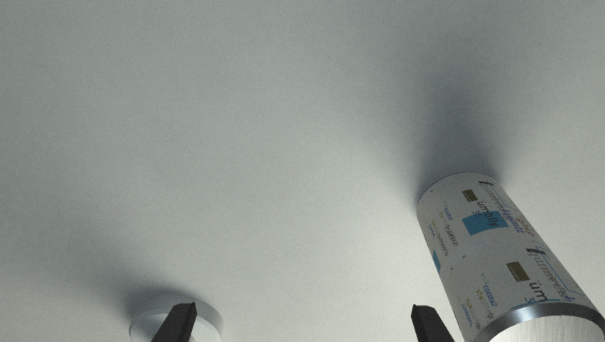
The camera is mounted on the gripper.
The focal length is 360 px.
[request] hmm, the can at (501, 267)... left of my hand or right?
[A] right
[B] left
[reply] A
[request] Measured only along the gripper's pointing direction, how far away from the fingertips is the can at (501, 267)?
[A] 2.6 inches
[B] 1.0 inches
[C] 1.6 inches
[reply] A
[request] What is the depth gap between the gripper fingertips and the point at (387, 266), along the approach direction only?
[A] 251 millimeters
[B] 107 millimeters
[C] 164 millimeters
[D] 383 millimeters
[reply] C
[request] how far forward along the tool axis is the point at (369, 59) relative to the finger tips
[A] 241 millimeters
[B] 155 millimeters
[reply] B
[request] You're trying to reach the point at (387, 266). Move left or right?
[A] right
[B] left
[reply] A
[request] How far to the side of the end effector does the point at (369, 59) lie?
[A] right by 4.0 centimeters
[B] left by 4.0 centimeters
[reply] A
